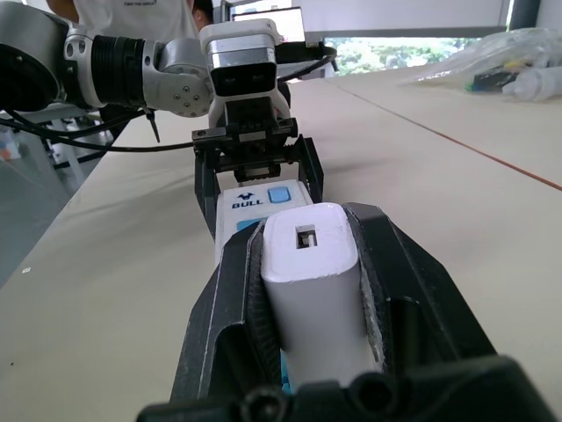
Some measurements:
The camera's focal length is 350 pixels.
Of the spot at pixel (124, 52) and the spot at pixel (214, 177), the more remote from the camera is the spot at pixel (124, 52).
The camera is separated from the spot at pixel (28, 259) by 25cm.
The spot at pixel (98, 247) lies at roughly 25cm from the camera.
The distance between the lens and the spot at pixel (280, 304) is 7cm.
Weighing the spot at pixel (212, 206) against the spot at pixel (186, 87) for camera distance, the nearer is the spot at pixel (212, 206).
